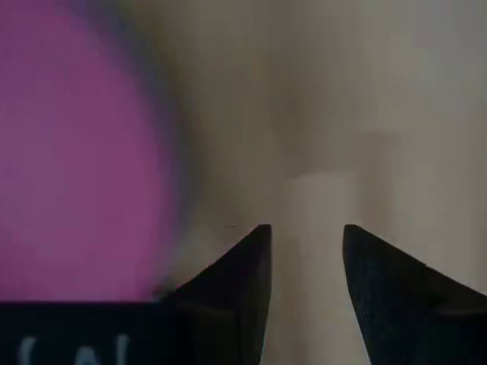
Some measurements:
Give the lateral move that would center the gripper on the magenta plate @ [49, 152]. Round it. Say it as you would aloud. Fifteen centimetres to the left.
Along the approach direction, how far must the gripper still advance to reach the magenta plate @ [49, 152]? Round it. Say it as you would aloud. Nine centimetres.
